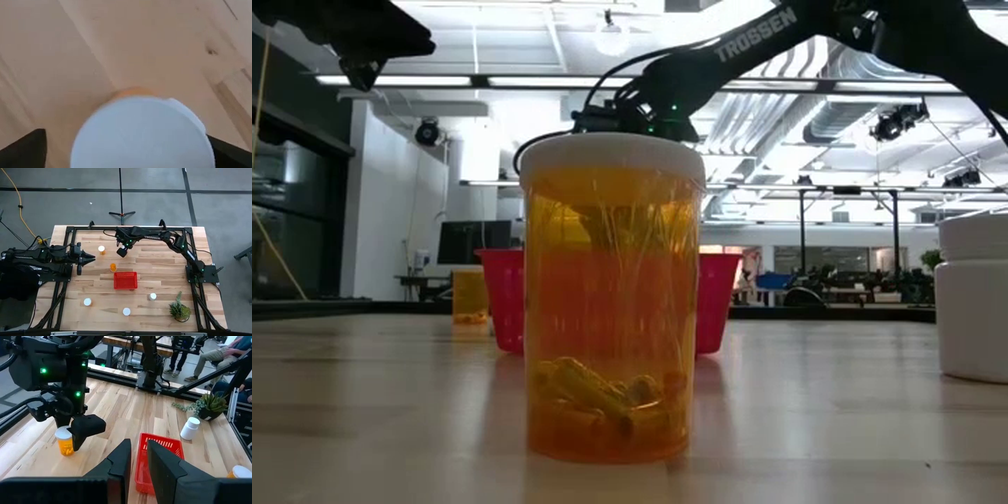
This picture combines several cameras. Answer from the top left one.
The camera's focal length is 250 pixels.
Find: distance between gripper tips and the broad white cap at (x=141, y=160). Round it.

3 centimetres

